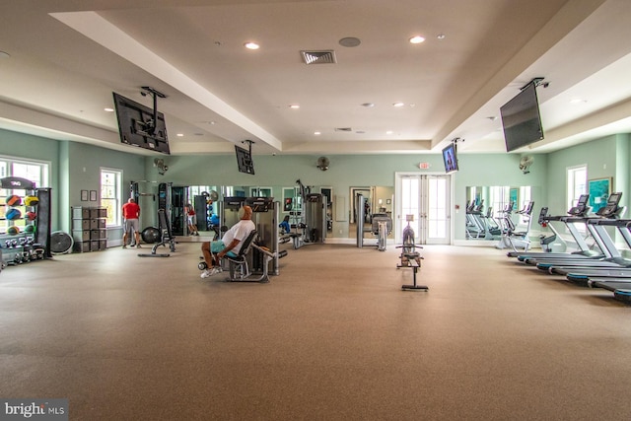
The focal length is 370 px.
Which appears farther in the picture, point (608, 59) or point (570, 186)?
point (570, 186)

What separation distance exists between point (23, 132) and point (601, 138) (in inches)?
535

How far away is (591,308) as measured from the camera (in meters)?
4.71

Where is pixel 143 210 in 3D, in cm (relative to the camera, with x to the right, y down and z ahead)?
(-597, 0, 1280)

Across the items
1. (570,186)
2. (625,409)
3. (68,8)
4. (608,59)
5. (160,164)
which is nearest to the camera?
(625,409)

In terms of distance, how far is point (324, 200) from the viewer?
1188 cm

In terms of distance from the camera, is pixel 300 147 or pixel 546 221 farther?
pixel 300 147

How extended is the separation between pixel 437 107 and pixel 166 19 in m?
5.26

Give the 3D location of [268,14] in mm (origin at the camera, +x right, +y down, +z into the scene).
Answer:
(-467, -1956, 3674)

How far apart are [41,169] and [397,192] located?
9.98 meters

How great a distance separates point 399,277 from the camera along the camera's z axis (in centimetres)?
654

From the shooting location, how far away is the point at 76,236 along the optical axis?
32.0ft

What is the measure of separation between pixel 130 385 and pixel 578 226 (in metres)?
11.6

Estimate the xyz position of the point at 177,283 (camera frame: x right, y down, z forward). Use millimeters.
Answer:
(-2255, 1196, 6043)

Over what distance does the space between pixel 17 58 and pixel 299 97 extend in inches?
159

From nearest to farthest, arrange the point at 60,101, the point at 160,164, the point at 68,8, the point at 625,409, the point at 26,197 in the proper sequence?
1. the point at 625,409
2. the point at 68,8
3. the point at 60,101
4. the point at 26,197
5. the point at 160,164

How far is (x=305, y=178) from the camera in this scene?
12383mm

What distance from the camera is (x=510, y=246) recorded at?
10906 mm

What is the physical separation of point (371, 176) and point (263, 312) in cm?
839

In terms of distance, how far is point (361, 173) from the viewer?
12.1 m

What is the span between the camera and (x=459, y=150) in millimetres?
11305

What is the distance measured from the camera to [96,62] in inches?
168

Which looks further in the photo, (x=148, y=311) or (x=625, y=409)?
(x=148, y=311)
